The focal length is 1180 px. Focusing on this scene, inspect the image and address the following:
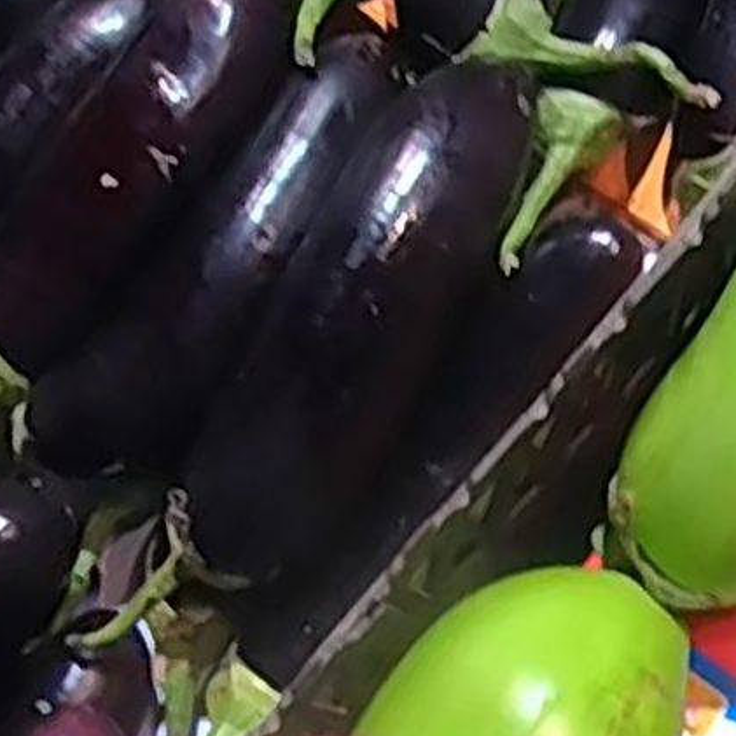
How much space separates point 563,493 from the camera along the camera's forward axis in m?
0.439

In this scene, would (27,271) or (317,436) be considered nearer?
(317,436)

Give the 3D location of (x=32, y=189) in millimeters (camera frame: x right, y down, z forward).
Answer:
(-137, -74, 498)

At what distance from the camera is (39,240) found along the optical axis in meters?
0.495

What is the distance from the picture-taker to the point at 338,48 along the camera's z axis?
19.71 inches

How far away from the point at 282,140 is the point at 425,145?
0.070 meters

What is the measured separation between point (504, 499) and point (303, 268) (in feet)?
0.369

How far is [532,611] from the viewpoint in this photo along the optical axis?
0.393m

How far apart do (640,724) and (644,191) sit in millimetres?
251

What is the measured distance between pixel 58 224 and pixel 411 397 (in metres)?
0.167

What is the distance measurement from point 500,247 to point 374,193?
5.1cm

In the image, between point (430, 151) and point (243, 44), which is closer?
point (430, 151)

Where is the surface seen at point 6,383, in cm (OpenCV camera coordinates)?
(-14.9, 0.6, 50.3)

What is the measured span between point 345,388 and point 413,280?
0.046 m

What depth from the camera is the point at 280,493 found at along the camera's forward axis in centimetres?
43.3

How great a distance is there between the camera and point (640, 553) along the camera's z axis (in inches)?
15.82

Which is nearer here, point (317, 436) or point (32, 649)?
point (317, 436)

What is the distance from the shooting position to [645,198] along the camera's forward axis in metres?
0.527

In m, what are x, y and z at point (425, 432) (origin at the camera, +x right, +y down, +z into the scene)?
(0.022, 0.024, 0.443)

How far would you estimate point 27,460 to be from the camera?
50.5 centimetres

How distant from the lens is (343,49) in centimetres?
49.9
